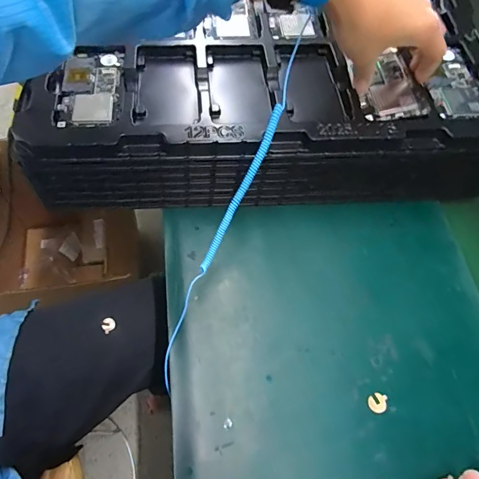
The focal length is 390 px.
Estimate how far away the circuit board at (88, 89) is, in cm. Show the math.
Edges: (88, 52), (88, 127)
True size ≈ 8.5 cm
Size in pixels = 127 - 52 = 75 px
Depth = focal length · true size / size in pixels = 390 · 8.5 / 75 = 44.2 cm
